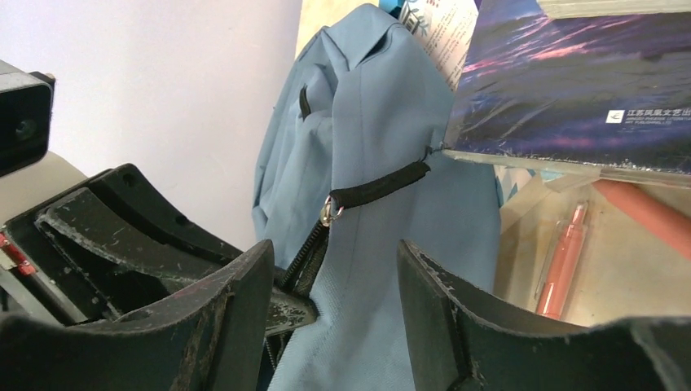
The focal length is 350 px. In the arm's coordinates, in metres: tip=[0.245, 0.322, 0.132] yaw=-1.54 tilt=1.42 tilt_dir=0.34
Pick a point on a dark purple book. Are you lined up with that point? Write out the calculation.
Dark purple book: at (572, 105)
Where the gripper would land if it went straight down: (494, 263)
Gap right in the picture ≈ 0.076 m
Gap up in the picture ≈ 0.040 m
Picture right, in the arm's axes = (cos(yaw), sin(yaw)) = (cos(-1.54), sin(-1.54)) = (0.031, -1.000)
Picture up, in the arm's axes = (-sin(yaw), cos(yaw)) = (1.000, 0.031)
Move = gap right · picture right + gap up · picture up = 0.076 · (0.031, -1.000) + 0.040 · (1.000, 0.031) = (0.042, -0.075) m
Goal = tip + move = (0.245, 0.322) + (0.042, -0.075) = (0.287, 0.247) m
Distance to move = √(0.042² + (-0.075)²) = 0.086 m
Lined up (within 0.02 m)? 0.086 ≥ 0.02, so no
